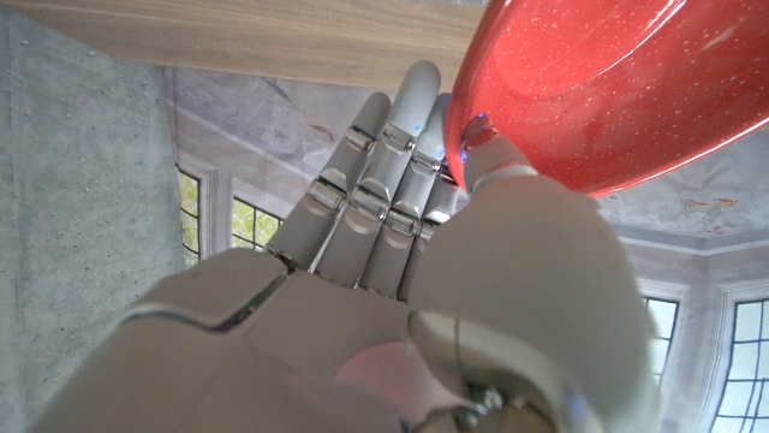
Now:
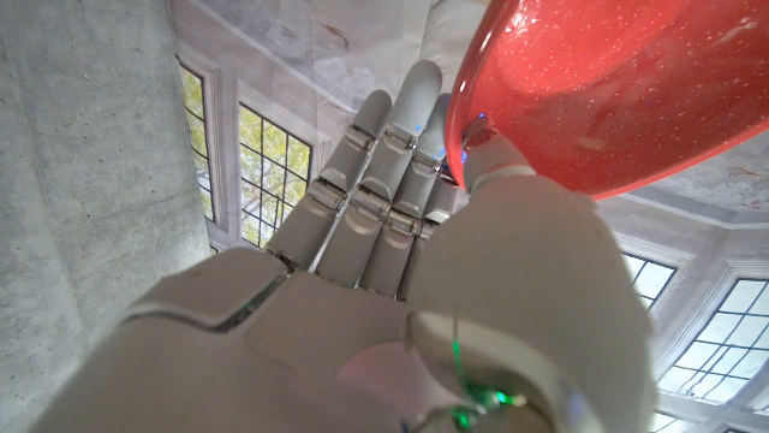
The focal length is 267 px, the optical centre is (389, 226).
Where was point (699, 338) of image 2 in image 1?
[730, 377]
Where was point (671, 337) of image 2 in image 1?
[702, 380]
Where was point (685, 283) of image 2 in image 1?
[692, 316]
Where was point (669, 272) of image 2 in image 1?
[673, 307]
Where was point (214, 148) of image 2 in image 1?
[206, 241]
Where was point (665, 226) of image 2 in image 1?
[651, 261]
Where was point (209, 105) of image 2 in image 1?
[204, 202]
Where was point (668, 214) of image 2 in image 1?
[650, 249]
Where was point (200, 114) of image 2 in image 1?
[194, 212]
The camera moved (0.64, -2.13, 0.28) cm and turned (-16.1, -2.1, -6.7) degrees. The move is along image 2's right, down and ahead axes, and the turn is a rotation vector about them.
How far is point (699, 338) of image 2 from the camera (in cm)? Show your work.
In image 1: (730, 377)
Lens distortion: small, but non-square pixels can throw off triangulation
Estimated depth ≈ 55.1 cm
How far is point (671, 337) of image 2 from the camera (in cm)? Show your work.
In image 1: (702, 380)
Lens distortion: small, but non-square pixels can throw off triangulation
Estimated depth ≈ 55.5 cm
